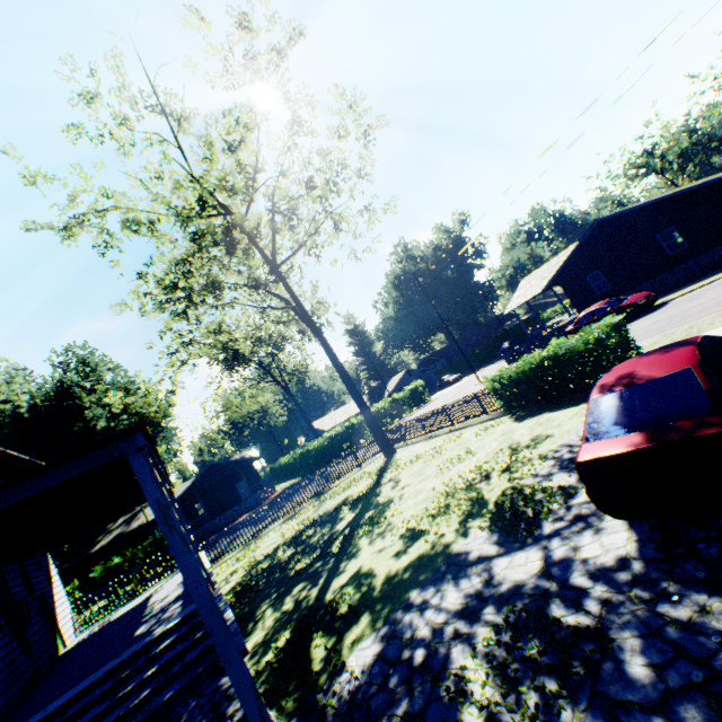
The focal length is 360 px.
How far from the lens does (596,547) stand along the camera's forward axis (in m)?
4.77

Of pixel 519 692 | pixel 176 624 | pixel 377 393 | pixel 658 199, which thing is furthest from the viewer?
pixel 377 393

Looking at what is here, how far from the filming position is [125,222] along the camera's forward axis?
59.5 ft

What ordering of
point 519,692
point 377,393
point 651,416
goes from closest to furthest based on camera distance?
point 519,692, point 651,416, point 377,393

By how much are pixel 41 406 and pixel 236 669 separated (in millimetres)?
62046

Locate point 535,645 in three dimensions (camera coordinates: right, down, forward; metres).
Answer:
(1.84, 3.01, 3.81)

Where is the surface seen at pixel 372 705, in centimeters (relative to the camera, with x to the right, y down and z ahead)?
(14, 409, 429)

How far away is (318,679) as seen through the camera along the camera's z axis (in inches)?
209

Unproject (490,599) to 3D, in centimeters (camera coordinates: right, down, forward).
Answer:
(176, 326, 493)

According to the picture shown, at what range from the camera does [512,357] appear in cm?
3297

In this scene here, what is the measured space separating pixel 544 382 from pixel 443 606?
31.6ft

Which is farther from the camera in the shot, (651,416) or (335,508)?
(335,508)

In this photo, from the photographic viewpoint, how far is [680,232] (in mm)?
23062

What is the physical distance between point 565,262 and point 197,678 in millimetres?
32151

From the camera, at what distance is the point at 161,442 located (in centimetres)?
6981

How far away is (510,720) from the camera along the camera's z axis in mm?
3266

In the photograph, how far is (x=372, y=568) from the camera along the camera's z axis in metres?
7.97

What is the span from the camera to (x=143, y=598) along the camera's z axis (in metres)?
14.3

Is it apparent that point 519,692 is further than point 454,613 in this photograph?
No

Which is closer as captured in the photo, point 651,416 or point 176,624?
point 651,416

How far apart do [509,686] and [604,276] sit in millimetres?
30682

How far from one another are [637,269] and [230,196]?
89.1 feet

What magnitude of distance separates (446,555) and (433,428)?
13940 millimetres
